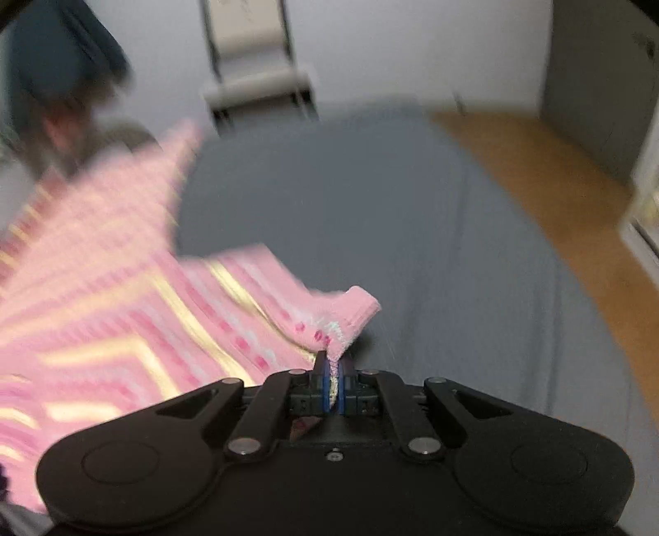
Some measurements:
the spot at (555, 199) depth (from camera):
48 in
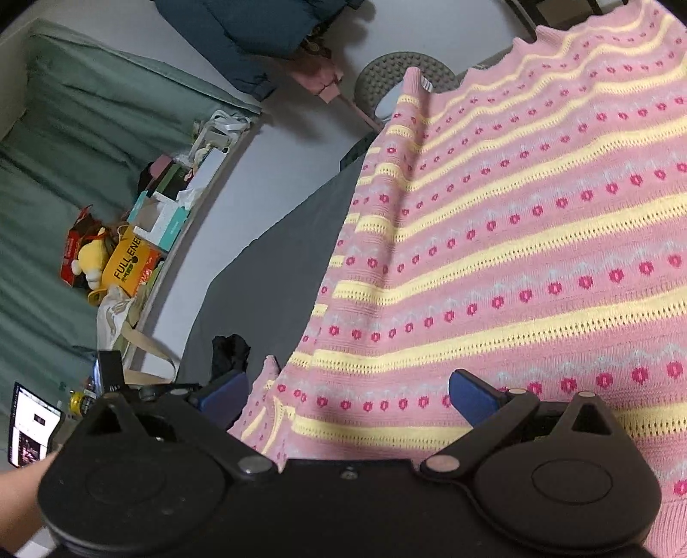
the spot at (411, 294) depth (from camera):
8 in
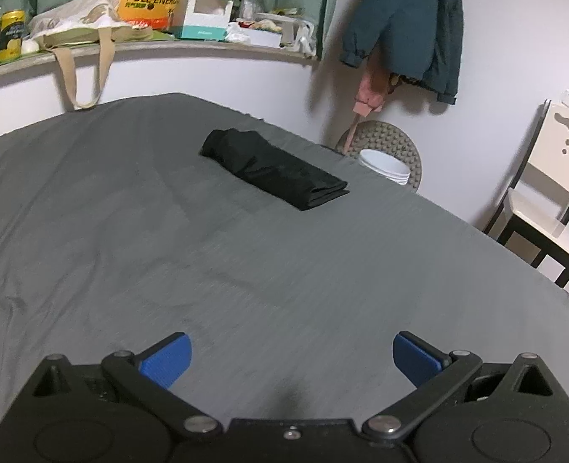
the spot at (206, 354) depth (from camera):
8 in
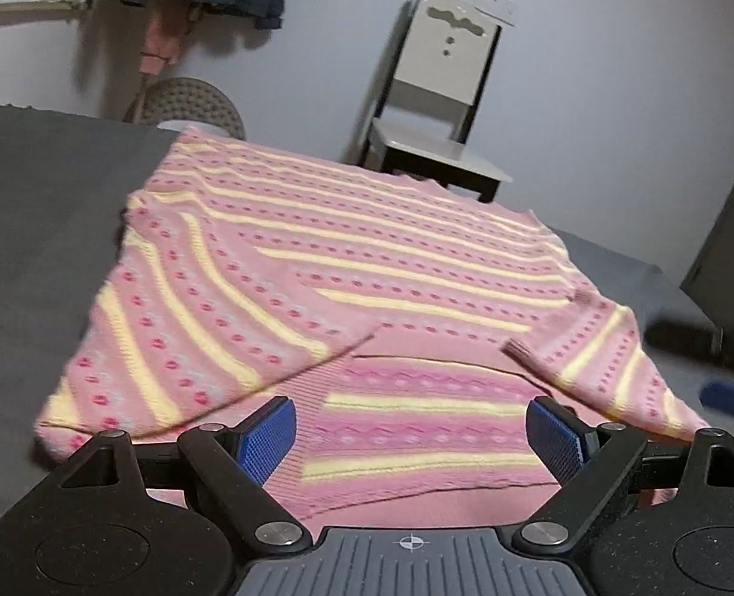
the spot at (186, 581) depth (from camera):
2 in
